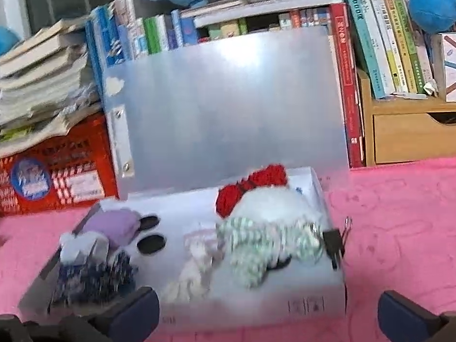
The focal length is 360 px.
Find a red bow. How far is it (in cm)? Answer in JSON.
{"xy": [274, 175], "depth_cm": 41.4}
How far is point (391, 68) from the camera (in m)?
0.486
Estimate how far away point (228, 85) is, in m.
0.452
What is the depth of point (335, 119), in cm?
45.0
